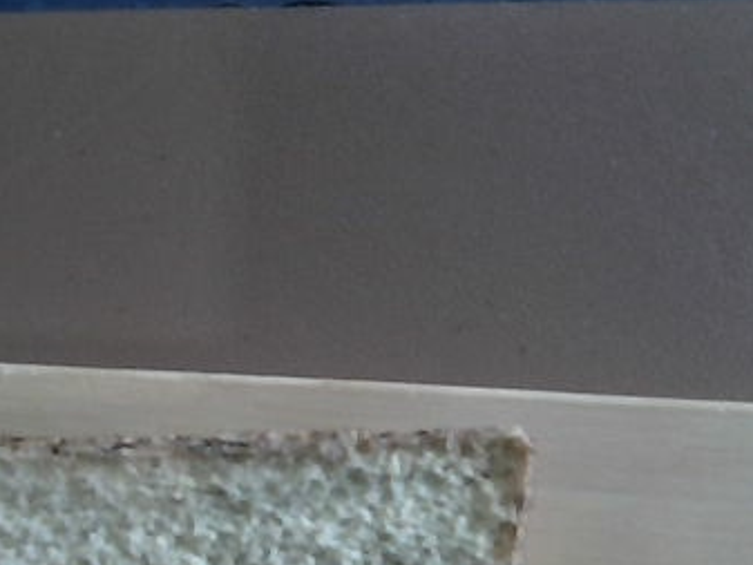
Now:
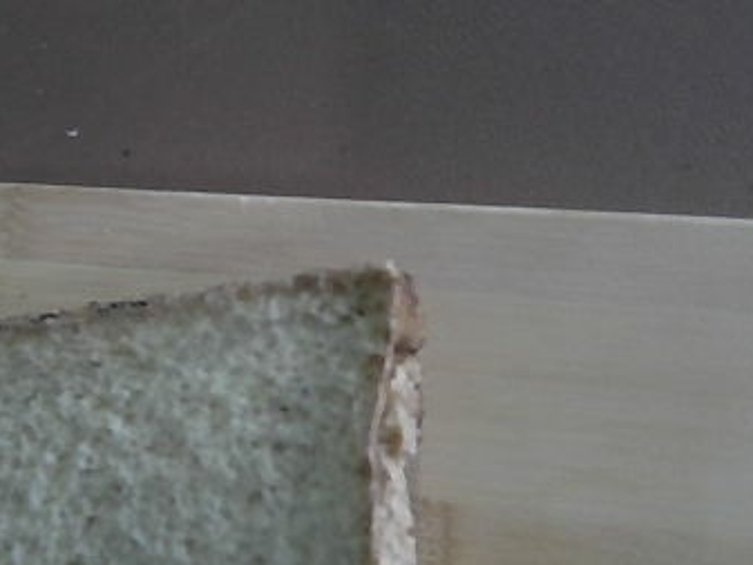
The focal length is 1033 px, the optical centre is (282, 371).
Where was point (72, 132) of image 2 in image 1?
out of view
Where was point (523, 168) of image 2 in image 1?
[299, 333]
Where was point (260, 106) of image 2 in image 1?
[34, 266]
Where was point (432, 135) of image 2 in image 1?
[207, 298]
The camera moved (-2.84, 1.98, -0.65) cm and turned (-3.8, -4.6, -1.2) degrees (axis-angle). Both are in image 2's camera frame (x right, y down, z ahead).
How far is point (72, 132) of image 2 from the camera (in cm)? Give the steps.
Same point in image 1: out of view, so can't triangulate
Depth by eye ~ 22.8 cm
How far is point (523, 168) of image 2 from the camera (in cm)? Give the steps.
Same point in image 1: (299, 333)
Lens distortion: small
Without the rotation = (299, 333) rotated by (3.8, 4.6, 1.2) degrees = (384, 265)
Disparity in x = 384 - 523 = -139 px
Pixels from centre = 384 - 282 = 102 px
Depth = (focal length * move right - pixels from centre * move ahead) / disparity = (1033 * (-2.84) - 102 * (-0.65)) / (-139) = (-2933.72 - (-66.3)) / (-139) = -2867.42 / (-139) = 20.6 cm
